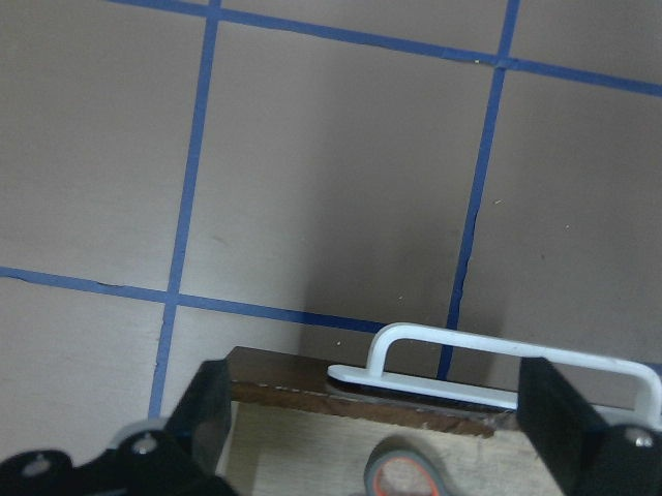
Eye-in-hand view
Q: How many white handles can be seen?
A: One
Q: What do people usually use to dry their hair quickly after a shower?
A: A hair dryer
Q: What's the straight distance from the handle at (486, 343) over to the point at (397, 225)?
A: roughly 15.9 centimeters
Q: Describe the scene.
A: The view looks down at a floor of greyish tiles separated by blue lines. Near the bottom is an open wooden drawer with a dark brown front edge, a white handle and a round object inside. Dark gripper fingers show at the lower left and lower right.
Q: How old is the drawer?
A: I can't tell the drawer's age from the photo.
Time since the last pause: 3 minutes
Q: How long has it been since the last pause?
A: It has been 3 minutes since the last pause.
